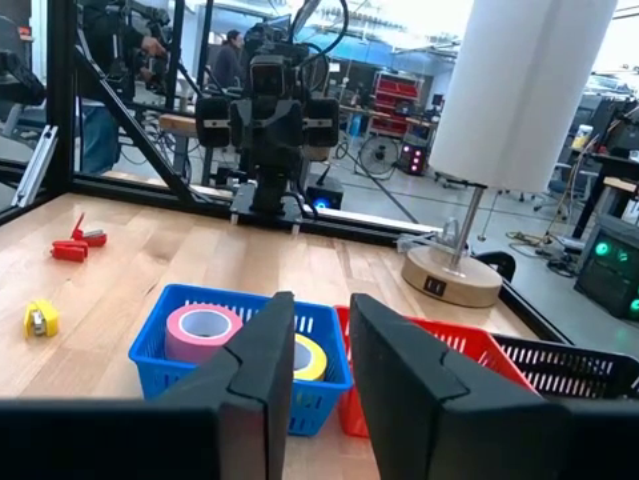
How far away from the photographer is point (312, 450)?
31.1 cm

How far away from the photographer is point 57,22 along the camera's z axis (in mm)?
617

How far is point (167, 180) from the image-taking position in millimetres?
720

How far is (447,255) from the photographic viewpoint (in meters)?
0.676

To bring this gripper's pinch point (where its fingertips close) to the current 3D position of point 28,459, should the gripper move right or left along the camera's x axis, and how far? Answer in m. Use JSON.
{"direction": "left", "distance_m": 0.025}

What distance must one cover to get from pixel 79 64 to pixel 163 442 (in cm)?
77.0

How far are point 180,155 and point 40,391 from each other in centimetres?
180.1

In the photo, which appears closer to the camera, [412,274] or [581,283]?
[412,274]

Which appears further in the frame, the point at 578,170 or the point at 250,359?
the point at 578,170

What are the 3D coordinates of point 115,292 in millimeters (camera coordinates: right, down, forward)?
(-219, 56, 446)

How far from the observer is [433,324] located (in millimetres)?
416

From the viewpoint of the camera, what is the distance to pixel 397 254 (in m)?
0.760

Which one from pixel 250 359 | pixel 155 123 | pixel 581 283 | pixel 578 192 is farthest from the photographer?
pixel 578 192

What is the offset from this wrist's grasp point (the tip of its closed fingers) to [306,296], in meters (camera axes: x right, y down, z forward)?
(-0.018, 0.051, 0.427)

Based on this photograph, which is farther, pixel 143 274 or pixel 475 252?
pixel 475 252

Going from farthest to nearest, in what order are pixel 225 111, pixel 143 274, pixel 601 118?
pixel 601 118, pixel 225 111, pixel 143 274

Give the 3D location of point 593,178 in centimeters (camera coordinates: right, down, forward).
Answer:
(270.6, -61.5, 451.0)

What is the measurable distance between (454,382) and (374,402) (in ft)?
0.088

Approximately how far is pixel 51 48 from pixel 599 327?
340.3 cm

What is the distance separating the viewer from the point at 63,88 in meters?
0.652

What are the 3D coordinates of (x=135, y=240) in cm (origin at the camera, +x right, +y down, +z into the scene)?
(-25.7, 0.1, 58.2)

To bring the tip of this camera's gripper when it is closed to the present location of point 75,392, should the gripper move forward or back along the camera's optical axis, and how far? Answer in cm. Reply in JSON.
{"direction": "forward", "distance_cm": 19.6}

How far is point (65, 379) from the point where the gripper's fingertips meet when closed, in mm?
298

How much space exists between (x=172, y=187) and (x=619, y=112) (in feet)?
14.748

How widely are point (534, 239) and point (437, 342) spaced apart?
4.868 m

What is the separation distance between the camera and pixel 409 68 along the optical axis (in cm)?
437.1

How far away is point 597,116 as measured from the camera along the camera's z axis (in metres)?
4.107
